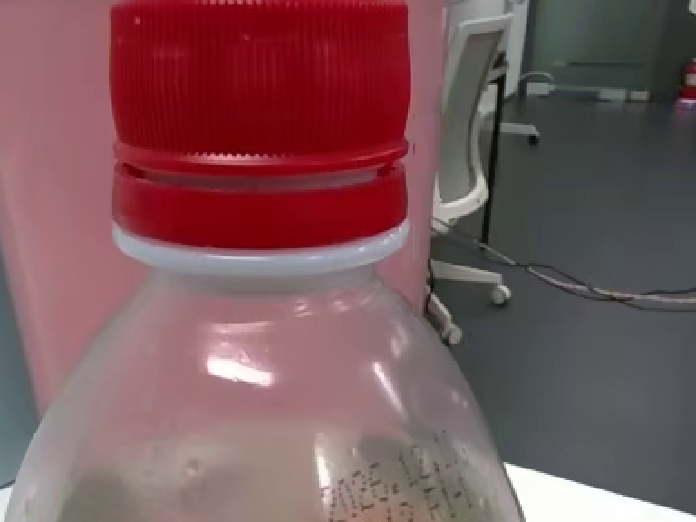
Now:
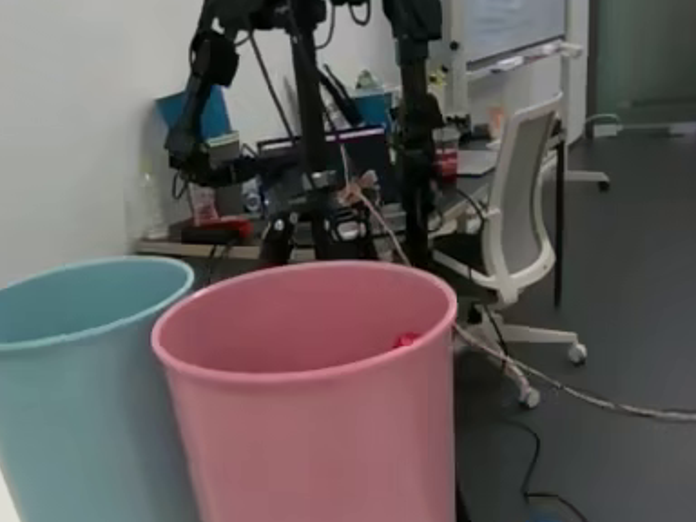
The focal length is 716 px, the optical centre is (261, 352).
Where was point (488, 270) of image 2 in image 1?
hidden
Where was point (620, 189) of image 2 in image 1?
[549, 145]
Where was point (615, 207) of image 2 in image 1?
[543, 161]
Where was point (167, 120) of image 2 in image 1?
out of view
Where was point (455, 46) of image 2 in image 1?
out of view
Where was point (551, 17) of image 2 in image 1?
out of view
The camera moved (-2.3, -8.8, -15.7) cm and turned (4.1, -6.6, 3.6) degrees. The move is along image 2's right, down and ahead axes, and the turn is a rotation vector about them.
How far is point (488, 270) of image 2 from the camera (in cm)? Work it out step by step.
Same point in image 1: hidden, so can't triangulate
Depth ≈ 218.5 cm
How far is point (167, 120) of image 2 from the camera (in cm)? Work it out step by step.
Same point in image 1: out of view, so can't triangulate
Depth ≈ 200.5 cm
